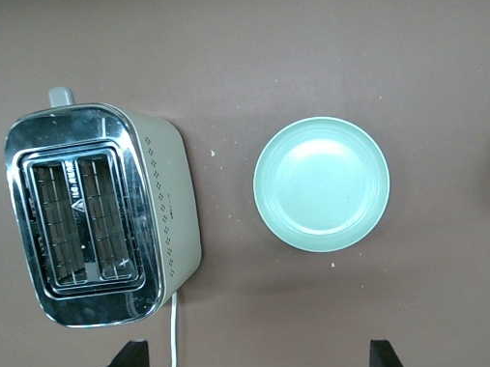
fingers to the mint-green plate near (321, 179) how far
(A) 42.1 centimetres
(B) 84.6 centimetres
A
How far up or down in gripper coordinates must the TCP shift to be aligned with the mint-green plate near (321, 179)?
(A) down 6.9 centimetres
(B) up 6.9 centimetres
B
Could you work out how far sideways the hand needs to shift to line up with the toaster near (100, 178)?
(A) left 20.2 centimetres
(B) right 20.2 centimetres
A
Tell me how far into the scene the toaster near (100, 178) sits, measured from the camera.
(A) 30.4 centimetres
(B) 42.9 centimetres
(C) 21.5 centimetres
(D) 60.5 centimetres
B
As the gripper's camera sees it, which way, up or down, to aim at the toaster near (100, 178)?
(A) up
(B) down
A
